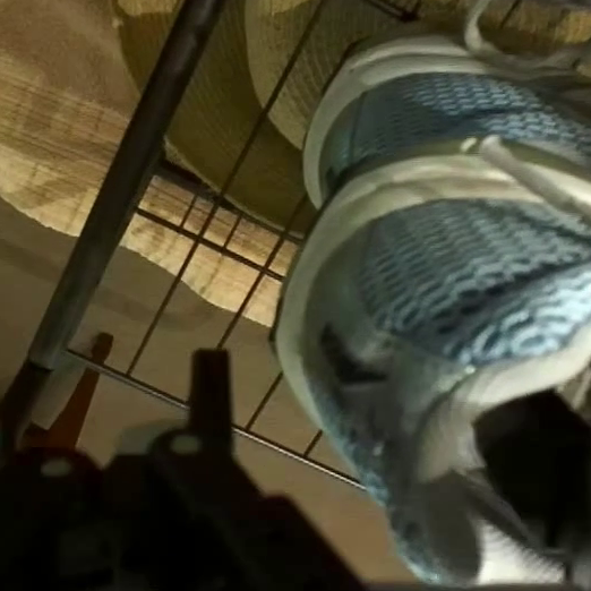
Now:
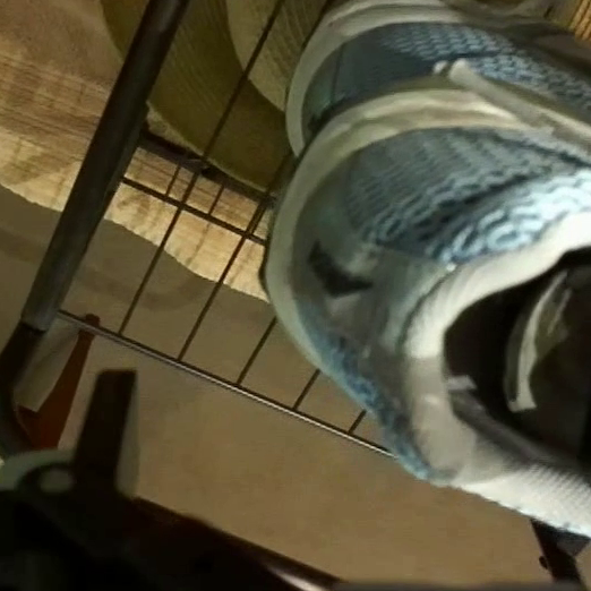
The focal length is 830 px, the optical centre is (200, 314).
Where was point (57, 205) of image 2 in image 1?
[71, 231]
